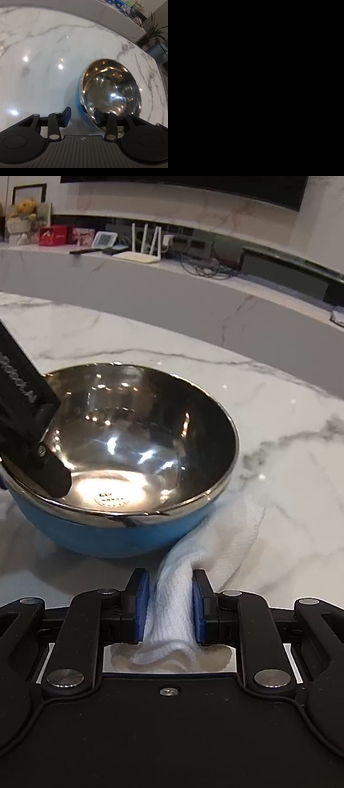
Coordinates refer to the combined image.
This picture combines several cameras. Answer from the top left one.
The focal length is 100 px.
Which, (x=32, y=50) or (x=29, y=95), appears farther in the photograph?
(x=32, y=50)

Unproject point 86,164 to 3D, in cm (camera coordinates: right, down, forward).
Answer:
(0.1, 4.2, 3.8)

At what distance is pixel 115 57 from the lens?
29.4cm

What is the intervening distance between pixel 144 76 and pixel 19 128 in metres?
0.414

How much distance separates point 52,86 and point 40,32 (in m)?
0.156

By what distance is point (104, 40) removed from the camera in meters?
0.308

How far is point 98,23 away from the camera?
1.145 m

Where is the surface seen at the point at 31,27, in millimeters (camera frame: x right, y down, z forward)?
(-146, -159, 208)

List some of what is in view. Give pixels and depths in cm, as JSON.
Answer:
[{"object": "bowl", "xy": [110, 93], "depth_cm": 17.5}, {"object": "potted plant", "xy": [154, 31], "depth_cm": 111.1}, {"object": "round marble table", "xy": [29, 64], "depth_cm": 17.3}]

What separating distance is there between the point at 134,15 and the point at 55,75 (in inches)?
61.61

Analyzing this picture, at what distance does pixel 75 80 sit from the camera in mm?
203

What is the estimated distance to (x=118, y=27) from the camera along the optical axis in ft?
3.811

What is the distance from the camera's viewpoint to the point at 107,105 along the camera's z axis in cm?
16.7

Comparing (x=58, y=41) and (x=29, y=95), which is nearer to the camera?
(x=29, y=95)

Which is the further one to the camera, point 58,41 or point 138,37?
point 138,37

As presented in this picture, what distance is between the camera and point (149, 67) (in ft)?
1.311

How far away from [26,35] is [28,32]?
0.014 metres

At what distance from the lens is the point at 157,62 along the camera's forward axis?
159.0 cm
